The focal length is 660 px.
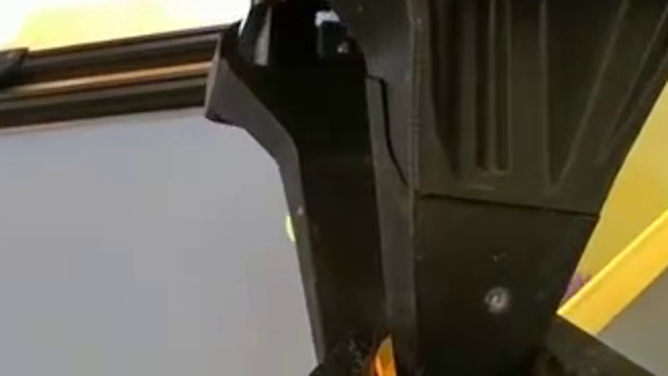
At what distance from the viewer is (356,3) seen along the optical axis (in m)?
0.087

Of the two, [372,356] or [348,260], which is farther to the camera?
[348,260]

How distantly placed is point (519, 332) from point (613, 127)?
0.102 ft

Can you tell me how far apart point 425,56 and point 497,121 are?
1.3 cm

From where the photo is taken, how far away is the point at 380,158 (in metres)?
0.092

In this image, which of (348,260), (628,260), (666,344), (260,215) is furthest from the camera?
(260,215)

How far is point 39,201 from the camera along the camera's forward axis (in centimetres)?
46.6

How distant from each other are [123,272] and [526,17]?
0.353 meters

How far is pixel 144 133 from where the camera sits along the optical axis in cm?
48.6

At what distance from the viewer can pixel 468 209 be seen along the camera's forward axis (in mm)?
86

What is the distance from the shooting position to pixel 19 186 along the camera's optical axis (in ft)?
1.582

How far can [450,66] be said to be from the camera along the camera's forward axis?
8.6cm

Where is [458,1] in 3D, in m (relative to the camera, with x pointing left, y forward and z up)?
(-0.016, 0.085, 0.024)

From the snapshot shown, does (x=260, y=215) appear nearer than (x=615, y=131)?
No

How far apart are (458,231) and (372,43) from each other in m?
0.027

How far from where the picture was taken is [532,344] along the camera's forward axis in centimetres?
9.1

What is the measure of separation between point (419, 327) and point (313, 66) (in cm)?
7.1

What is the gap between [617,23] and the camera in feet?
0.283

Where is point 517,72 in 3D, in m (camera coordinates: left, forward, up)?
(-0.024, 0.088, 0.015)

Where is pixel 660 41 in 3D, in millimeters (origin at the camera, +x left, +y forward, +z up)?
(-44, 88, 20)

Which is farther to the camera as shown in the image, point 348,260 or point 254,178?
point 254,178

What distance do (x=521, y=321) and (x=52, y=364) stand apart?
0.338 m

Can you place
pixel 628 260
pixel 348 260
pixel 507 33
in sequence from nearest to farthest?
1. pixel 507 33
2. pixel 348 260
3. pixel 628 260
